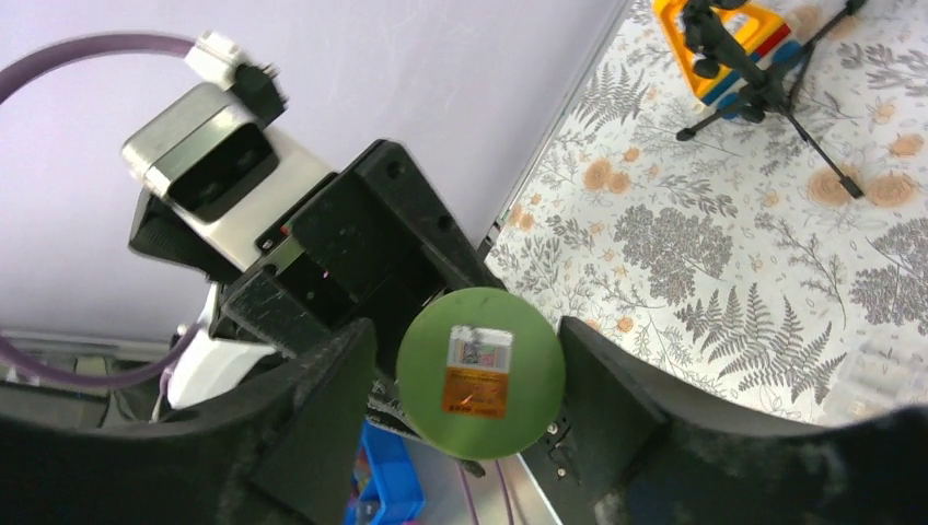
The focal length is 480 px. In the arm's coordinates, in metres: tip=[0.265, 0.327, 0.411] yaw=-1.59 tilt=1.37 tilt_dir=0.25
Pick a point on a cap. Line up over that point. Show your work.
Cap: at (479, 369)
Going straight down, the gripper lands at: (465, 325)
Offset right in the image ≈ 0.008 m
Offset up in the image ≈ -0.015 m
Image right, in the arm's axes = (cos(yaw), sin(yaw)) = (cos(-1.59), sin(-1.59)) = (-0.019, -1.000)
Image up, in the arm's axes = (-sin(yaw), cos(yaw)) = (1.000, -0.019)
Move = offset right · image right + offset up · image up = 0.008 · (-0.019, -1.000) + (-0.015) · (1.000, -0.019) = (-0.015, -0.008) m
Goal = tip + move = (0.265, 0.327) + (-0.015, -0.008) = (0.250, 0.319) m
Length of the move = √((-0.015)² + (-0.008)²) = 0.017 m
Lined up before moving (within 0.02 m)? 0.017 < 0.02, so yes
